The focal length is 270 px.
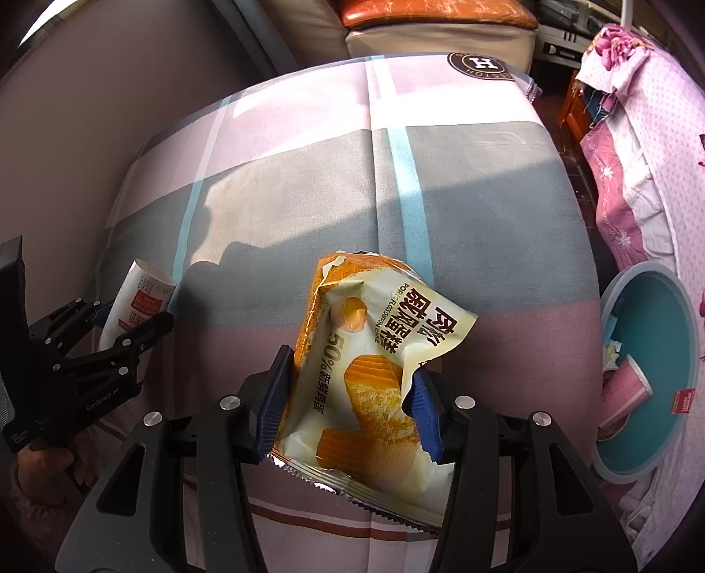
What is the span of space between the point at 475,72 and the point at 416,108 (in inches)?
4.05

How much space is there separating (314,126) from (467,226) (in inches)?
6.81

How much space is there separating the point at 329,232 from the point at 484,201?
115mm

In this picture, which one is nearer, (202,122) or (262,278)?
(262,278)

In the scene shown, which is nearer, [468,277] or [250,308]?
[468,277]

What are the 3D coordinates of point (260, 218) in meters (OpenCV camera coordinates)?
(-0.074, -0.056, 0.216)

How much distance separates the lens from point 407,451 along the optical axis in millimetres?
94

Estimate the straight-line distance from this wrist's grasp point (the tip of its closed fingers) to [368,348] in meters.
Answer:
0.027

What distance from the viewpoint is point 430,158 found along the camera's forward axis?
0.618 feet

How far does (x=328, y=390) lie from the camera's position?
0.106 meters

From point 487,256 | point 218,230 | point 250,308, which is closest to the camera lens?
point 487,256

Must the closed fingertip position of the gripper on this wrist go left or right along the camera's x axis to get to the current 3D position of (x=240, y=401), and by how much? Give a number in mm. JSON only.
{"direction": "left", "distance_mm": 35}

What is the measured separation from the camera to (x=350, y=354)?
0.107 meters

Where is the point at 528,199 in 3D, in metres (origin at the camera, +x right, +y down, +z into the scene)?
(0.132, -0.062, 0.159)

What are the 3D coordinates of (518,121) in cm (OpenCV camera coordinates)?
(15.5, -14.8, 17.7)

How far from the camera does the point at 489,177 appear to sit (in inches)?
6.75

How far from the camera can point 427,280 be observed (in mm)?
166

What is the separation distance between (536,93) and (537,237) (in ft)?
0.886

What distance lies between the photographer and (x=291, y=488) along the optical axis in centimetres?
15.0

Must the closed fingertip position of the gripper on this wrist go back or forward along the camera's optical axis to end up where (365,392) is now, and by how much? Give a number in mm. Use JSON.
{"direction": "back", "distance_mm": 27}

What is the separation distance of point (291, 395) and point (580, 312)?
0.182 metres

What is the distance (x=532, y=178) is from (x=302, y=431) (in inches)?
8.85

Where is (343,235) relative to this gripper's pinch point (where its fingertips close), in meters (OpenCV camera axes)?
(-0.004, -0.071, 0.061)

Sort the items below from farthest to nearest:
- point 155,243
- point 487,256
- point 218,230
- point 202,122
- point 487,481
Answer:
point 202,122
point 155,243
point 218,230
point 487,256
point 487,481

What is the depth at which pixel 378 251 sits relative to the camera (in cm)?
18.0

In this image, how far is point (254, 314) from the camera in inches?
7.59
